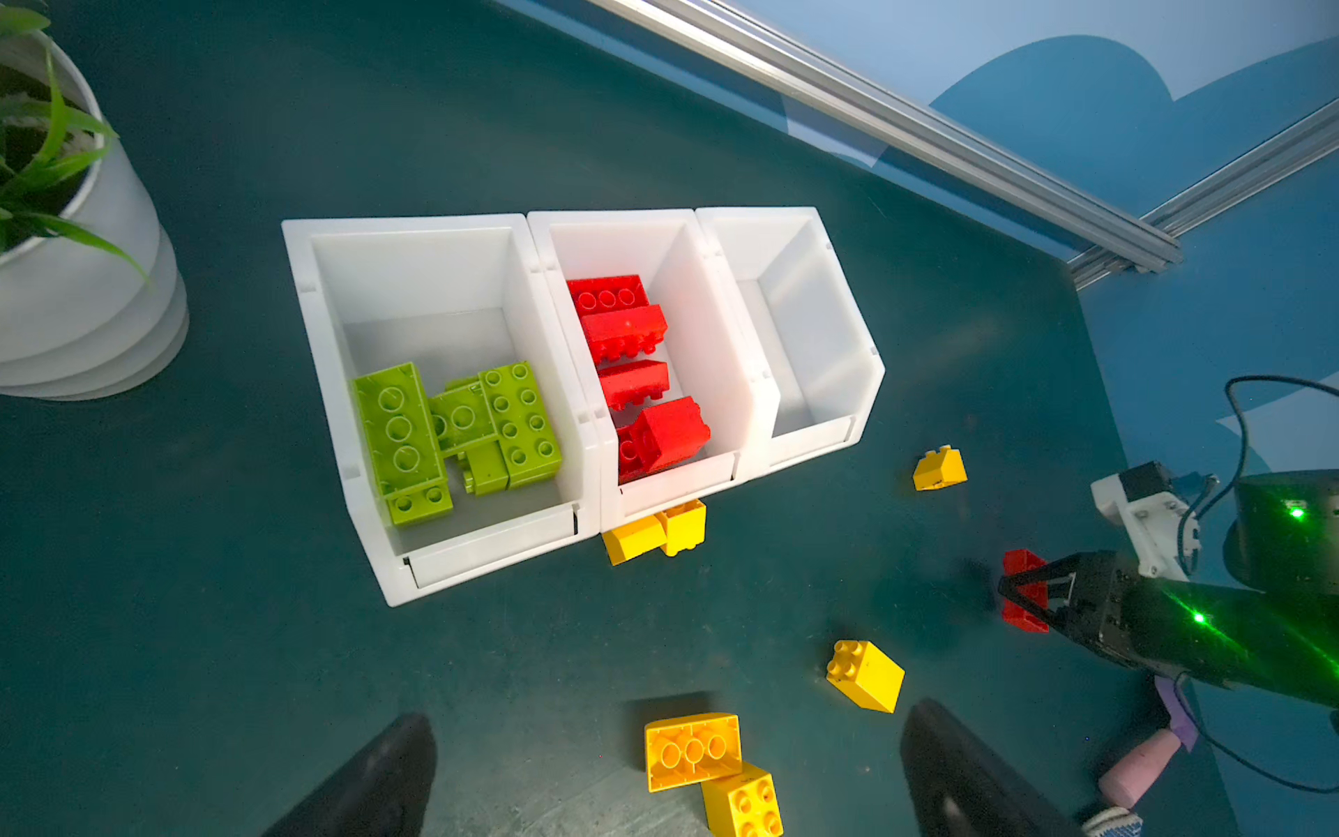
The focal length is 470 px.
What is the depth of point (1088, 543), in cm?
53.7
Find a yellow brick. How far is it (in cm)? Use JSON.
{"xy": [867, 675], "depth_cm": 33.9}
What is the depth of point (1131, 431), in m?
0.63
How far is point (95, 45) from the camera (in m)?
0.29
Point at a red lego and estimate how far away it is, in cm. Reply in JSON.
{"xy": [1020, 623], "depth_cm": 43.3}
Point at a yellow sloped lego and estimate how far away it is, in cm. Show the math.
Position in the image: (694, 754)
Endpoints: (646, 758), (740, 743)
Apparent span = sqrt((740 - 646)^2 + (758 - 743)^2) = 95 px
True span ≈ 6.2 cm
Depth = focal length * true span / apparent span = 470 * 6.2 / 95 = 30.7 cm
